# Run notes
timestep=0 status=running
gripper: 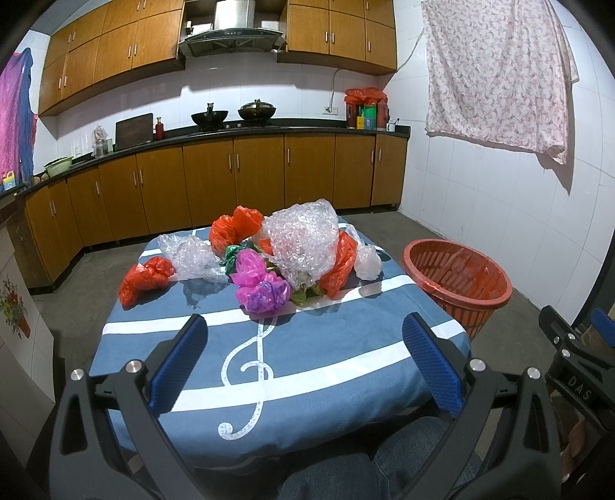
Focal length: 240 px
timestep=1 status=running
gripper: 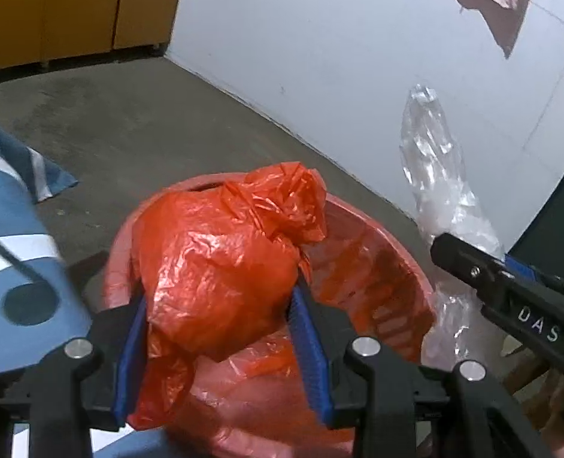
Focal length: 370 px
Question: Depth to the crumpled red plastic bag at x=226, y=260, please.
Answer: 107 mm

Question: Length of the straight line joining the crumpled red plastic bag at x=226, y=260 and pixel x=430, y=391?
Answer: 68 mm

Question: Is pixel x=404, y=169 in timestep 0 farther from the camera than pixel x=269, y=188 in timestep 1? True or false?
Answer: True

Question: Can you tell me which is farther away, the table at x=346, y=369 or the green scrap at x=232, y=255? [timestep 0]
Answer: The green scrap

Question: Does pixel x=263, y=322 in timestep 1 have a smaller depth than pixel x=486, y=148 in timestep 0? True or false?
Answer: True

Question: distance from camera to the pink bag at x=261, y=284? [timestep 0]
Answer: 308 mm

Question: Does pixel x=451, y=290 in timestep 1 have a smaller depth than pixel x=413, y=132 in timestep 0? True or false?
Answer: True

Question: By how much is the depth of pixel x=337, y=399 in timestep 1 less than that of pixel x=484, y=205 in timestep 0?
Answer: 1192 mm

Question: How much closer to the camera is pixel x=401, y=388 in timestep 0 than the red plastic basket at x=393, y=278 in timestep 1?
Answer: 128 mm

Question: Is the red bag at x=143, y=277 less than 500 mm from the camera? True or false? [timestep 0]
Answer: True

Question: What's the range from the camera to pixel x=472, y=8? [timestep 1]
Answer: 920 mm

